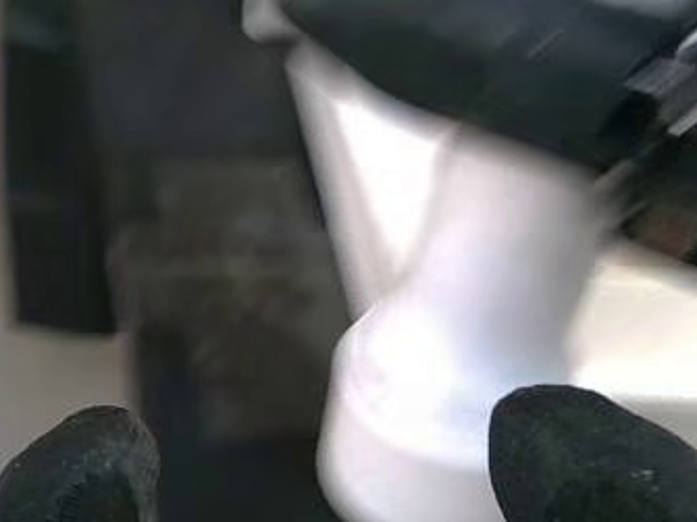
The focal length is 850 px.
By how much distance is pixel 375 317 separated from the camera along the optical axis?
0.21 m

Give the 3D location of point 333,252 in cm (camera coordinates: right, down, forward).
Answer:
(-0.6, -0.3, 30.8)

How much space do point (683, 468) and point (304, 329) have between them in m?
0.20

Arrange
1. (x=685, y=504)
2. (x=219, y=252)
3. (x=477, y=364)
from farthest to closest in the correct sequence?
(x=219, y=252) > (x=477, y=364) > (x=685, y=504)

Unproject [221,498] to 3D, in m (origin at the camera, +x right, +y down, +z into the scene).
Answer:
(-0.033, 0.061, 0.209)

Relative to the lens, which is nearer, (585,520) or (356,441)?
(585,520)

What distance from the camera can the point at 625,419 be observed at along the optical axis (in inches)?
3.46

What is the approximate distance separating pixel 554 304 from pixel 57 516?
0.13 m

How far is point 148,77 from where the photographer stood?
402mm

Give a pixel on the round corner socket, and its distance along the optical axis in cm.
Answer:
(419,435), 19.4 cm

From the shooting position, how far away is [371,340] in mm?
207

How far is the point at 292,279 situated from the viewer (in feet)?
0.95

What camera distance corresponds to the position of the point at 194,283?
10.97 inches

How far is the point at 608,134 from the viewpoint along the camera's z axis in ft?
0.39

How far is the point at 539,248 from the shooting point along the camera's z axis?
17.0 centimetres

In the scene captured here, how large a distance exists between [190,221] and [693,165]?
21.9 cm

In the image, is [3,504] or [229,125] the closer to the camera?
[3,504]

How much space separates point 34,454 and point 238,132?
301 mm
